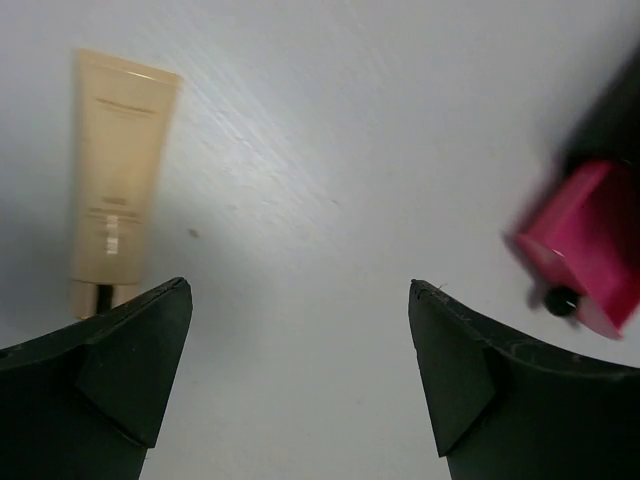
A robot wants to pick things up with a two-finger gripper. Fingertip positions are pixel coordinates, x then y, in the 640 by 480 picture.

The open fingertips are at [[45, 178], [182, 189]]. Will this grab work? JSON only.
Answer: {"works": true}

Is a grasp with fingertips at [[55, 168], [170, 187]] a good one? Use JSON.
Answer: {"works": true}

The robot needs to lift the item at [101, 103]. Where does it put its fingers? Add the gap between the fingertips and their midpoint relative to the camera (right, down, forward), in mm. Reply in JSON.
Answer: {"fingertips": [[60, 204], [169, 197]], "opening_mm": 57, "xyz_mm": [-112, -25, 225]}

